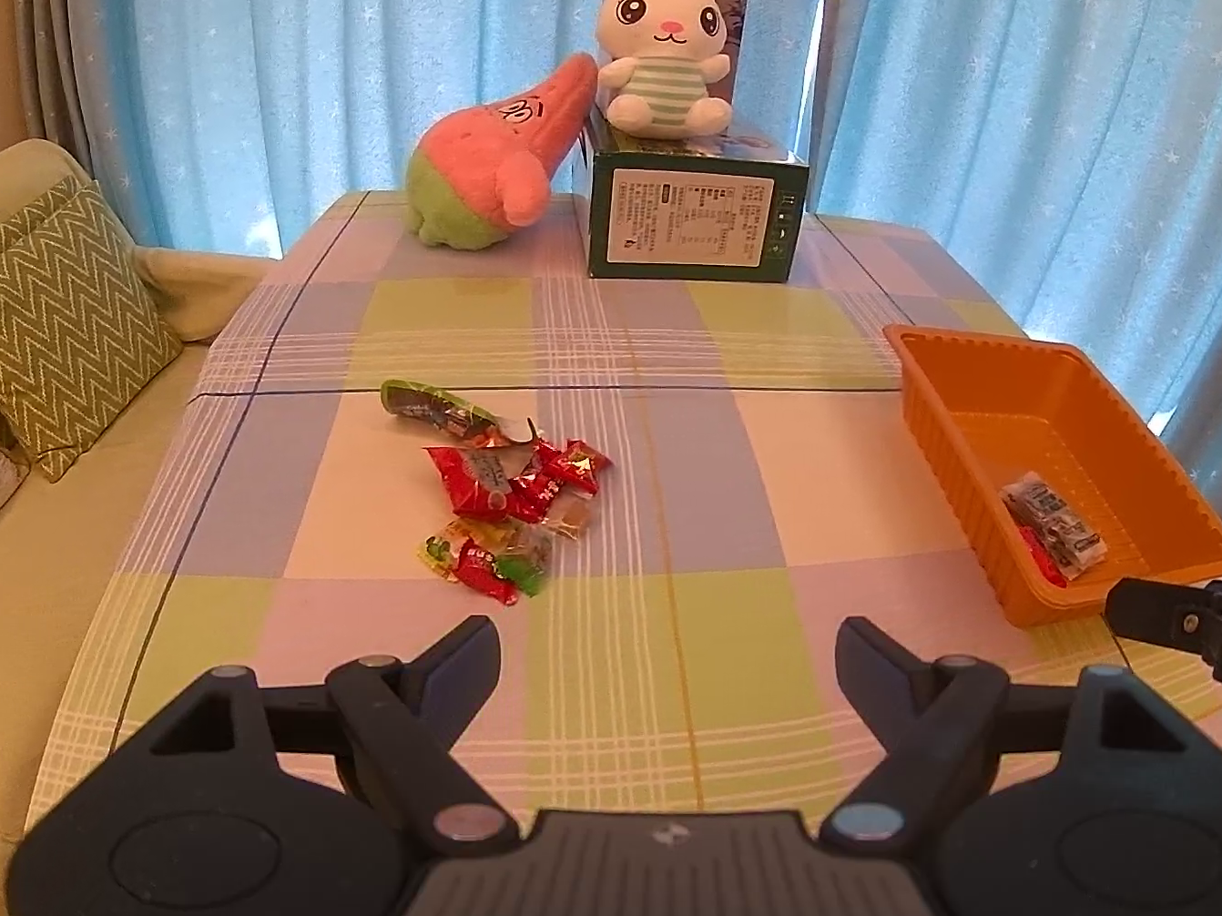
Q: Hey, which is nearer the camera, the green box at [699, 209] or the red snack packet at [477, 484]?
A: The red snack packet
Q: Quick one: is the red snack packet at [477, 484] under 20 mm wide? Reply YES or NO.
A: NO
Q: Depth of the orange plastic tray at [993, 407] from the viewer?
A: Roughly 548 mm
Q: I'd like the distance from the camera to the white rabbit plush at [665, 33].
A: Roughly 527 mm
